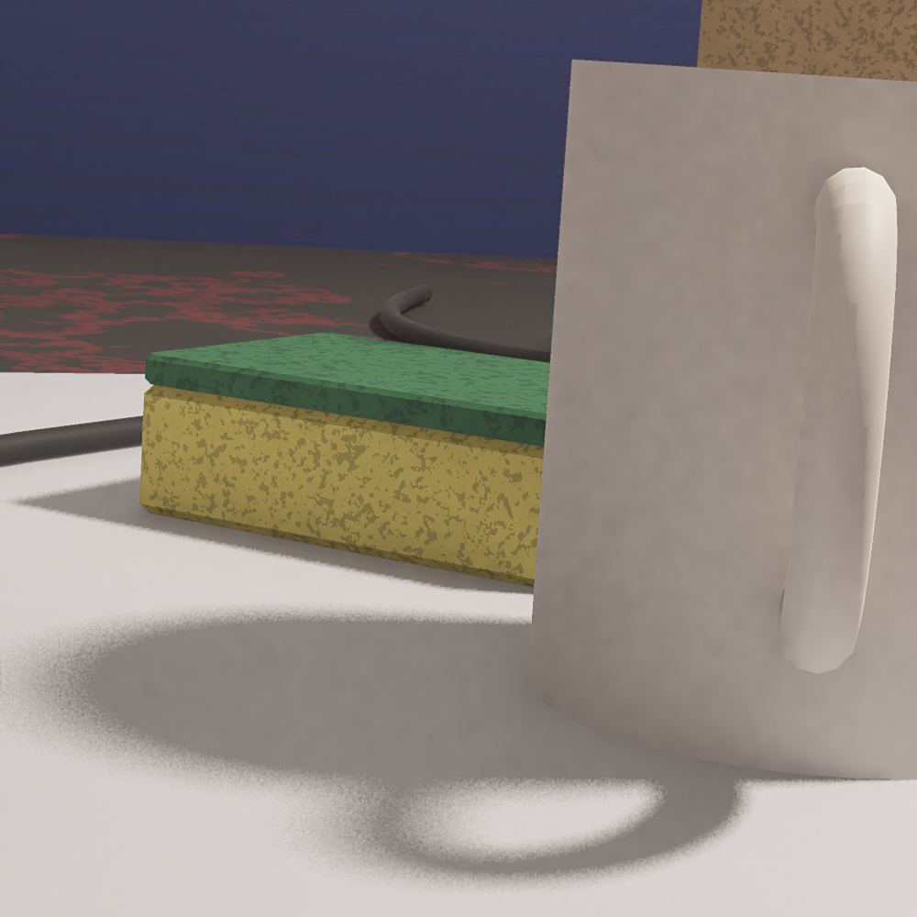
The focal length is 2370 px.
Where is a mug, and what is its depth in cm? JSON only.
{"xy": [722, 420], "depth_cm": 31.9}
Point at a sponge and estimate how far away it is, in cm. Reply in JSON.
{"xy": [353, 447], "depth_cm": 44.1}
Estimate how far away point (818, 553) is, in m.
0.28
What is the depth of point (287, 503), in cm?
45.0
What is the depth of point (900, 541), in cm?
31.8
